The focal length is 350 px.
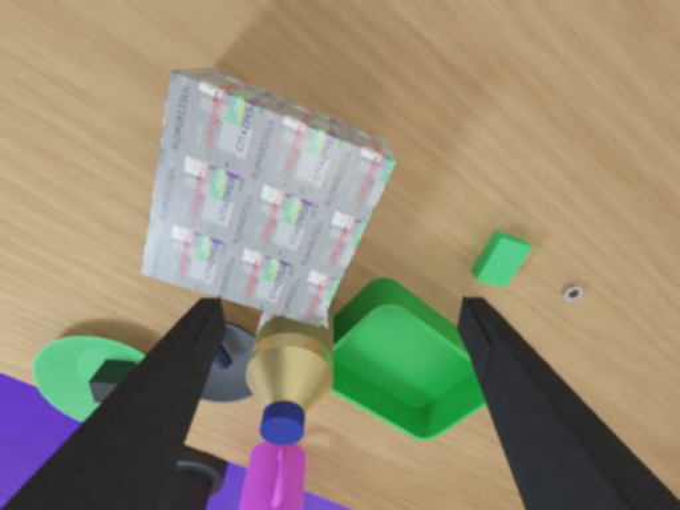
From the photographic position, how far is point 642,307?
0.377m

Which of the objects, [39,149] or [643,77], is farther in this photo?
[39,149]

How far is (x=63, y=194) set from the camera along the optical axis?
311mm

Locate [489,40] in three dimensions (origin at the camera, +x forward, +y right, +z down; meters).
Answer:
(0.258, 0.109, -0.156)

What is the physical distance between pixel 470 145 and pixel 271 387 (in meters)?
0.246

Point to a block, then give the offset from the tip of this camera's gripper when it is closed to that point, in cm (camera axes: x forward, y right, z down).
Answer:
(500, 259), offset (19.1, 14.7, -1.8)

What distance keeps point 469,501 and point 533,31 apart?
63.0 centimetres

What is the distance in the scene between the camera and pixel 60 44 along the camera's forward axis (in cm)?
25.7

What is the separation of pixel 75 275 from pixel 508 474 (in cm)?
61.9

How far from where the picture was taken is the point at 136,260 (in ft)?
1.129

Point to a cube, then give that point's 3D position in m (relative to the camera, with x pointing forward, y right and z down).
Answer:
(108, 377), at (0.379, -0.248, 0.131)

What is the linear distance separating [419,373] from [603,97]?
0.319 metres

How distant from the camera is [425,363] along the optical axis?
40.9 centimetres

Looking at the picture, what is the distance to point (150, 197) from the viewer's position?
12.33 inches

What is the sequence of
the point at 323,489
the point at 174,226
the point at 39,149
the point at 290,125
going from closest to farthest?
the point at 290,125 → the point at 174,226 → the point at 39,149 → the point at 323,489

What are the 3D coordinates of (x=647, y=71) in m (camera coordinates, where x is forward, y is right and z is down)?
(0.269, 0.233, -0.139)

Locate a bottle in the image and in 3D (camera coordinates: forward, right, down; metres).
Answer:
(290, 372), at (0.254, -0.036, 0.084)

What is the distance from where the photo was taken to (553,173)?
30.6 centimetres

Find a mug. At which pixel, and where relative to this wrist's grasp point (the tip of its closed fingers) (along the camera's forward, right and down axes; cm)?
(266,477), offset (30.1, -9.1, 25.1)

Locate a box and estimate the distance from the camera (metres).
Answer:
(259,195), 0.234 metres

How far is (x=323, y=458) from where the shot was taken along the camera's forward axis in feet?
1.644

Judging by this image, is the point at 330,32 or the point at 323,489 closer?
the point at 330,32

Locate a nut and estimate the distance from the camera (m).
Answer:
(573, 294), 0.363 m
